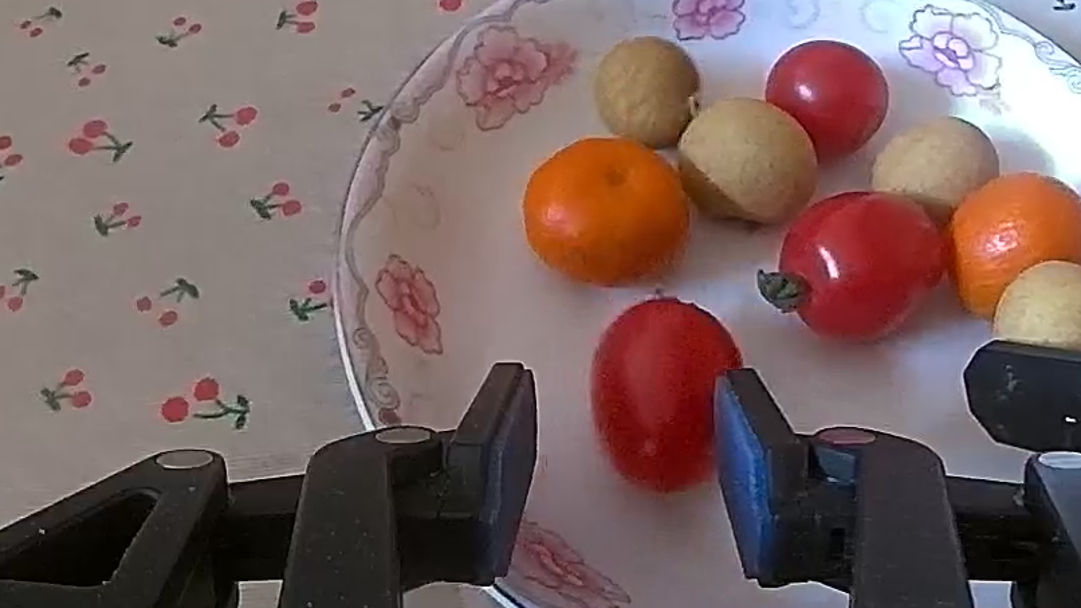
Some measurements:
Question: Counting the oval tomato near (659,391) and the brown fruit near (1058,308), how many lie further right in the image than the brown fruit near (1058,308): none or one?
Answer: none

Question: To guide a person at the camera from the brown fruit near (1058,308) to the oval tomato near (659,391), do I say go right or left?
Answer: left

